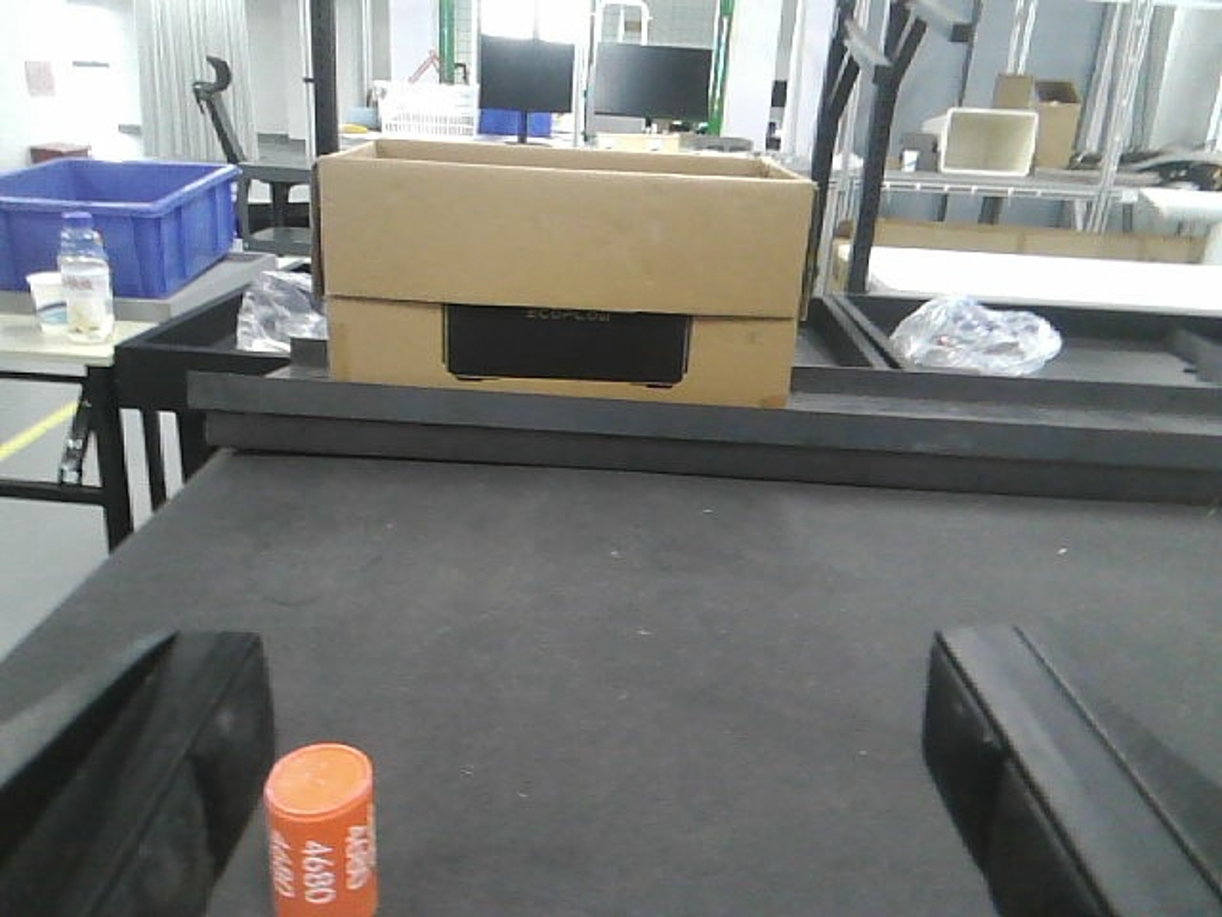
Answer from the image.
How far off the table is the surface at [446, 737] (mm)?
0
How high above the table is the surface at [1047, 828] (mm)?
334
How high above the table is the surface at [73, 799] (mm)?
332
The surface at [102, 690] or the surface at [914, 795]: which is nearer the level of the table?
surface at [914, 795]
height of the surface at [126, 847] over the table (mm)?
331
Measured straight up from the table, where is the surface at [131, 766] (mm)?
331
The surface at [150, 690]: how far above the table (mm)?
331
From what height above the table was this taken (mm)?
391
